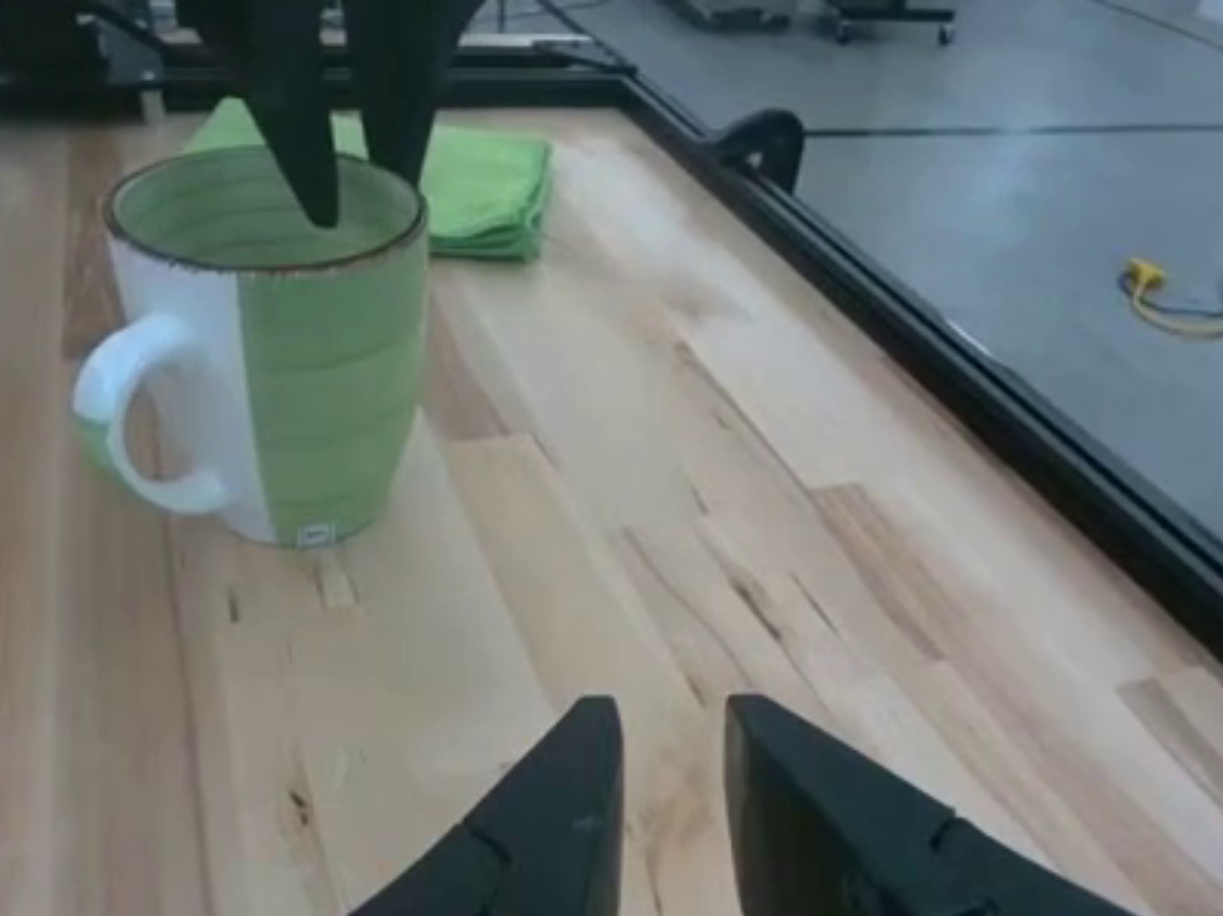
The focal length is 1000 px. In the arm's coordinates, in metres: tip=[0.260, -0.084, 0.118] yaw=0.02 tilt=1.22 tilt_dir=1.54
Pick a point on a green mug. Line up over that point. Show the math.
Green mug: pixel (268, 348)
Going straight down, the gripper lands: below the picture
Error right in the picture ≈ -0.086 m
Error up in the picture ≈ 0.168 m
Picture right, in the arm's axes = (cos(yaw), sin(yaw)) = (cos(0.02), sin(0.02)) = (1.000, 0.020)
Picture up, in the arm's axes = (-sin(yaw), cos(yaw)) = (-0.020, 1.000)
Move = error right * picture right + error up * picture up = -0.086 * (1.000, 0.020) + 0.168 * (-0.020, 1.000) = (-0.089, 0.166) m
New position = tip + move = (0.260, -0.084) + (-0.089, 0.166) = (0.171, 0.082) m
Length of the move = sqrt((-0.089)^2 + 0.166^2) = 0.188 m
Already lined up (within 0.02 m)? 0.188 >= 0.02, so no
